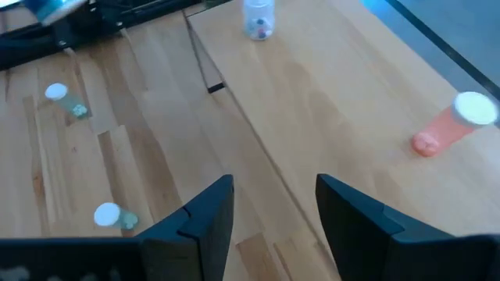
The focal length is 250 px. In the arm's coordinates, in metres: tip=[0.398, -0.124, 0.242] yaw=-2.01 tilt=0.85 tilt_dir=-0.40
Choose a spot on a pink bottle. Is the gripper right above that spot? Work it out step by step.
Pink bottle: pixel (471, 113)
Where the gripper would land: (272, 246)
Gap right in the picture ~ 0.132 m
Gap up in the picture ~ 0.061 m
Picture right, in the arm's axes = (cos(yaw), sin(yaw)) = (cos(-2.01), sin(-2.01)) = (-0.425, -0.905)
Picture up, in the arm's axes = (-sin(yaw), cos(yaw)) = (0.905, -0.425)
Move = gap right * picture right + gap up * picture up = 0.132 * (-0.425, -0.905) + 0.061 * (0.905, -0.425) = (-0.001, -0.145) m
Target = tip + move = (0.398, -0.124) + (-0.001, -0.145) = (0.397, -0.269) m
Distance to move = sqrt((-0.001)**2 + (-0.145)**2) = 0.145 m
Lined up (within 0.02 m)? 0.145 >= 0.02, so no
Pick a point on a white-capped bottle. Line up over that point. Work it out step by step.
White-capped bottle: pixel (255, 30)
Where the gripper would land: (272, 246)
Gap right in the picture ~ -0.014 m
Gap up in the picture ~ 0.202 m
Picture right, in the arm's axes = (cos(yaw), sin(yaw)) = (cos(-2.01), sin(-2.01)) = (-0.425, -0.905)
Picture up, in the arm's axes = (-sin(yaw), cos(yaw)) = (0.905, -0.425)
Move = gap right * picture right + gap up * picture up = -0.014 * (-0.425, -0.905) + 0.202 * (0.905, -0.425) = (0.189, -0.073) m
Target = tip + move = (0.398, -0.124) + (0.189, -0.073) = (0.587, -0.197) m
Distance to move = sqrt(0.189**2 + (-0.073)**2) = 0.203 m
Lined up to begin with (within 0.02 m)? 0.203 >= 0.02, so no
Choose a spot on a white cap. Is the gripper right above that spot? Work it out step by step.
White cap: pixel (106, 215)
Where the gripper would land: (272, 246)
Gap right in the picture ~ -0.190 m
Gap up in the picture ~ 0.027 m
Picture right, in the arm's axes = (cos(yaw), sin(yaw)) = (cos(-2.01), sin(-2.01)) = (-0.425, -0.905)
Picture up, in the arm's axes = (-sin(yaw), cos(yaw)) = (0.905, -0.425)
Move = gap right * picture right + gap up * picture up = -0.190 * (-0.425, -0.905) + 0.027 * (0.905, -0.425) = (0.105, 0.160) m
Target = tip + move = (0.398, -0.124) + (0.105, 0.160) = (0.503, 0.036) m
Distance to move = sqrt(0.105**2 + 0.160**2) = 0.191 m
Lined up (within 0.02 m)? 0.191 >= 0.02, so no
